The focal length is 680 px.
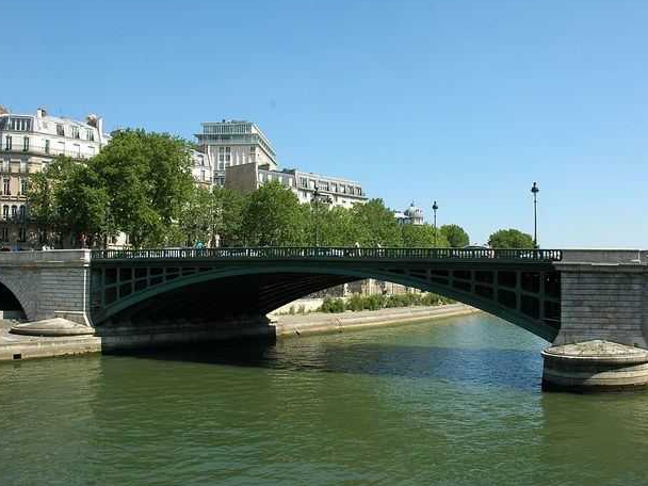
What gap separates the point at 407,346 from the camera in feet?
150

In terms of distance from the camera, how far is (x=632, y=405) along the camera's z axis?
25.0m

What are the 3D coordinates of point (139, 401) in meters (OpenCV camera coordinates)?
(-7.57, 6.49, 28.13)

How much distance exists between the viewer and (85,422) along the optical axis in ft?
79.9

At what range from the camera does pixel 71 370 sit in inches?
1381

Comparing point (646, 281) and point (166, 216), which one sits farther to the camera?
point (166, 216)

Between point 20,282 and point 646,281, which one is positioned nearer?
point 646,281

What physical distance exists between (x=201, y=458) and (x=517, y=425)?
10699mm

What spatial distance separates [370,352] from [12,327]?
22.4m

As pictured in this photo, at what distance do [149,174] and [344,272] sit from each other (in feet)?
93.3

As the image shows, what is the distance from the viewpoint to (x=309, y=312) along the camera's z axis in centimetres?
6232

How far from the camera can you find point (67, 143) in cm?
7235

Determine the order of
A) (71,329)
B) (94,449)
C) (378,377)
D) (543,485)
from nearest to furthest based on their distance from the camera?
1. (543,485)
2. (94,449)
3. (378,377)
4. (71,329)

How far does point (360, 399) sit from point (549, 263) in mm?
10186

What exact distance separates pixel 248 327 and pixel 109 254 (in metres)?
11.4

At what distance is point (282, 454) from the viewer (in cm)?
2056

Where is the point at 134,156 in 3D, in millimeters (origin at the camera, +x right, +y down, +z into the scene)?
(-15242, -7001, 55632)

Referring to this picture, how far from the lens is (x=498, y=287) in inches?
1215

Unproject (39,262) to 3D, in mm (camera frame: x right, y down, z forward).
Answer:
(-18787, 1314, 45826)

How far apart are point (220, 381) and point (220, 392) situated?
2.88 metres

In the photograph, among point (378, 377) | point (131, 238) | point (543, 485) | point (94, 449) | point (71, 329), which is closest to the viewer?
point (543, 485)

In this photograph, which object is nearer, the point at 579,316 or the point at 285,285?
the point at 579,316

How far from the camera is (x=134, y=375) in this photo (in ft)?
112
